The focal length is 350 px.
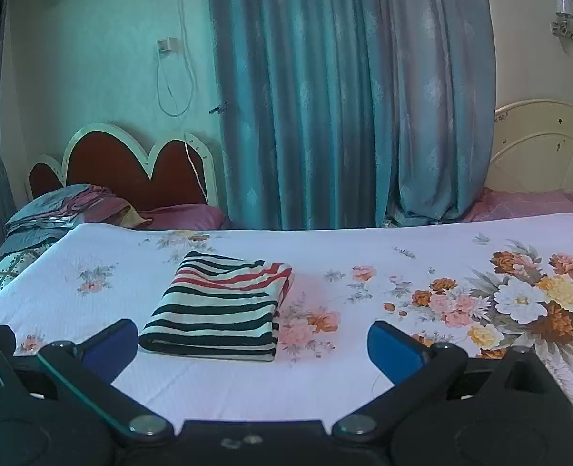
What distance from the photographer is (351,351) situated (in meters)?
0.51

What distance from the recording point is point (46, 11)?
1644 mm

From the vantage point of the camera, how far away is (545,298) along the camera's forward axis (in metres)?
0.56

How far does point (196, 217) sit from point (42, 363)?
74.05 inches

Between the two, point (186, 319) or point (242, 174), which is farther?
point (242, 174)

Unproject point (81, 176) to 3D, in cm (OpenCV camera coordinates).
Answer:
(-130.8, -37.6, 199.7)

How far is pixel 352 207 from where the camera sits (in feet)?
6.28

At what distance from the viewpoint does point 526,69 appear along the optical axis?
61.84 inches

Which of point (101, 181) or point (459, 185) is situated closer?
point (459, 185)

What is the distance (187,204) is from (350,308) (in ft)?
5.22

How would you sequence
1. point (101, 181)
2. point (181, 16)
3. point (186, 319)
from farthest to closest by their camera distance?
point (101, 181) → point (181, 16) → point (186, 319)

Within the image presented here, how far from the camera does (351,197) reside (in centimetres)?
190.0

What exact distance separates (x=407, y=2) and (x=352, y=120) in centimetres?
72.8

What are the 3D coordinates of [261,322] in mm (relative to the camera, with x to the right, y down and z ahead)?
(-38, 141, 546)

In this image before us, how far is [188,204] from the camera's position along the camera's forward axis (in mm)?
2013

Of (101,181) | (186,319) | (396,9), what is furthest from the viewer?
(101,181)

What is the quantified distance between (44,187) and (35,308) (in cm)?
187.8

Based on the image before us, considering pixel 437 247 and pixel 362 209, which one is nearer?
pixel 437 247

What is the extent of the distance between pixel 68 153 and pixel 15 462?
7.926 ft

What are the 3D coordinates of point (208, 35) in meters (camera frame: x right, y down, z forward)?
(-0.412, -1.101, 1.730)

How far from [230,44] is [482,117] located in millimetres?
1371

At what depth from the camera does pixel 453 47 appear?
1510 millimetres

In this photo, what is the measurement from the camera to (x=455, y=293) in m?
0.62
